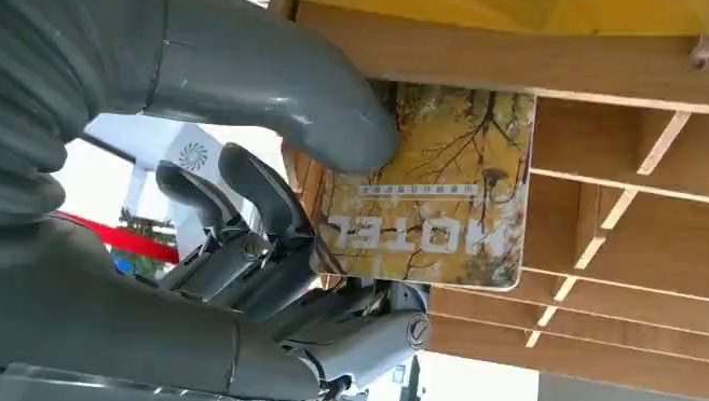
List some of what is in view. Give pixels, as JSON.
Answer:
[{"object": "hotel card", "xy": [432, 203]}]

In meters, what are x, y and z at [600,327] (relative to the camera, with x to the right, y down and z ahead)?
(0.117, 0.060, 0.211)

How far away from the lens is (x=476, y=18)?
120mm

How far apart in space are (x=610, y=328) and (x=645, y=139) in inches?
4.77

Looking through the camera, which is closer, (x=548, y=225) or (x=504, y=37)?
(x=504, y=37)

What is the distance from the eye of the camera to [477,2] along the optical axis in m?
0.12

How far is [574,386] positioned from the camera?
14.51 inches

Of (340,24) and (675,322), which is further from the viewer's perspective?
(675,322)

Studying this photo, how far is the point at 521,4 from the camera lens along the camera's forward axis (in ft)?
0.38

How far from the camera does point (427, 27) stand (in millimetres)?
123

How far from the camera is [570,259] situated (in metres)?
0.17

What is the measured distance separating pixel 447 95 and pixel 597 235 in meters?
0.07

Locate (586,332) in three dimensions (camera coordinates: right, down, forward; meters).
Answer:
(0.110, 0.063, 0.211)

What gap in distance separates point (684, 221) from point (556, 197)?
4.9cm

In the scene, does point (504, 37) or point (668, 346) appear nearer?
point (504, 37)

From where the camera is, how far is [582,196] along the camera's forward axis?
17.8 centimetres

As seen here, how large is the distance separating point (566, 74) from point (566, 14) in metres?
0.02

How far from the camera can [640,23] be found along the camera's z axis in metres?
0.11
